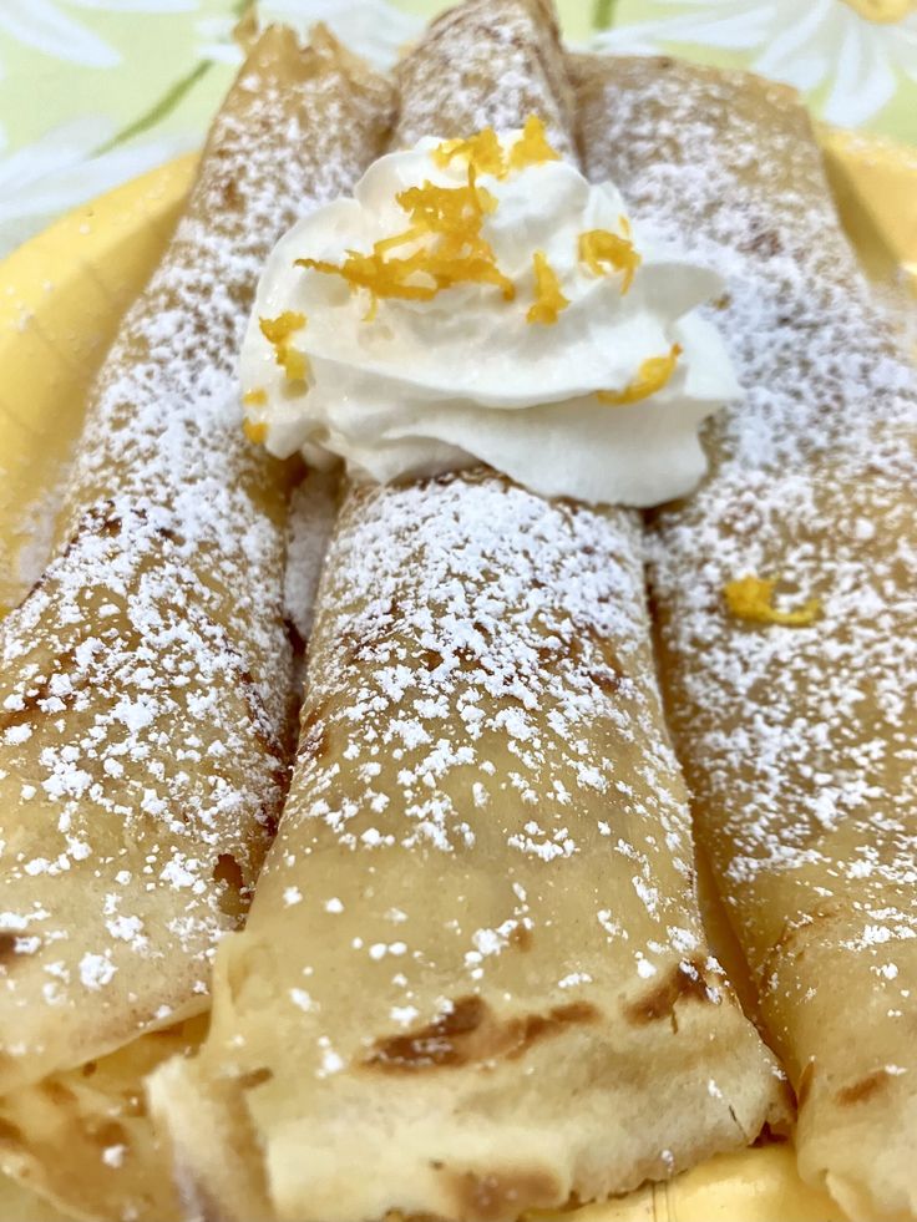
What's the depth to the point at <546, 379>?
193 mm
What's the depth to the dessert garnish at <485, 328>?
194 mm
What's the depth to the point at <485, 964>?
150 mm
